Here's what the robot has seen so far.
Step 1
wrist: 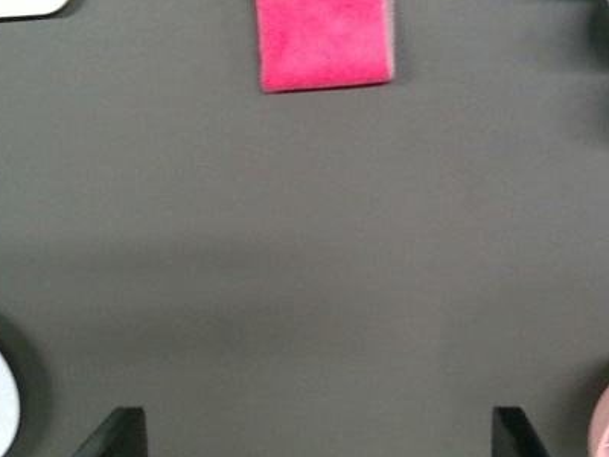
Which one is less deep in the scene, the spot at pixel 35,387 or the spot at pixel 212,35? The spot at pixel 212,35.
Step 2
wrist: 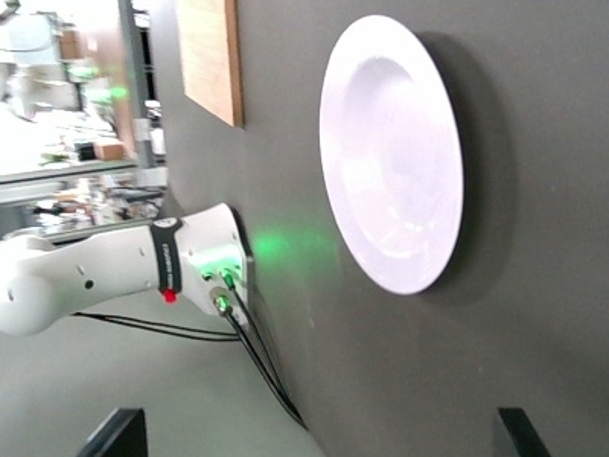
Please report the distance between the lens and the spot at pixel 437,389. 509 mm.
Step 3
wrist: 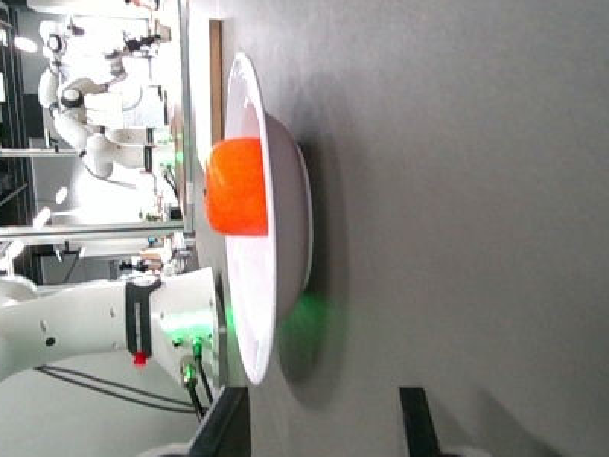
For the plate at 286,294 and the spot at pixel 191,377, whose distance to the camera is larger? The spot at pixel 191,377.
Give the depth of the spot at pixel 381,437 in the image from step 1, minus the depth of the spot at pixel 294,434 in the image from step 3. 200 mm.
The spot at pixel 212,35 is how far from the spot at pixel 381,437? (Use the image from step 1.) 452 mm.
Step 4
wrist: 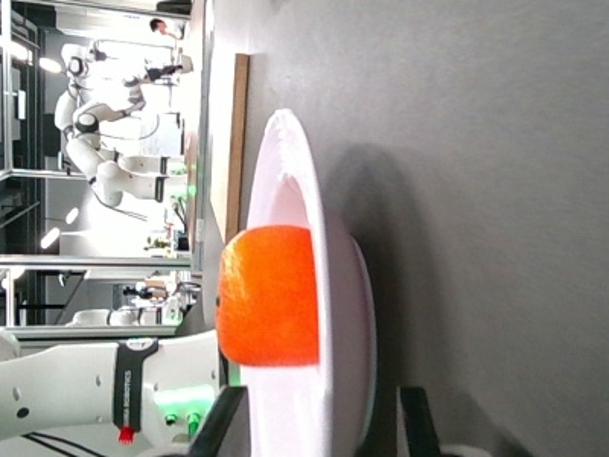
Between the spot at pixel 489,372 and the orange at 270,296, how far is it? 114 mm.
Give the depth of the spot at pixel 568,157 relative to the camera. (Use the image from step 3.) 132 mm.
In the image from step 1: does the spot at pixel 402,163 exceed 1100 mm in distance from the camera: No.
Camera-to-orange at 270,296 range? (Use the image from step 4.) 249 mm.
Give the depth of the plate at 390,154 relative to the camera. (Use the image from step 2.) 495 mm.
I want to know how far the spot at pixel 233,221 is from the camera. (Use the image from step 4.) 747 mm.
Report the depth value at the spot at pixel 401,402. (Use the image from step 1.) 629 mm.
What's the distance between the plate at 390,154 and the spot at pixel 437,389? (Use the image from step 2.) 208 mm.
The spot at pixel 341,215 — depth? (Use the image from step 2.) 559 mm.
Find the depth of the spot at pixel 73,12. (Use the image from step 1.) 562 mm.
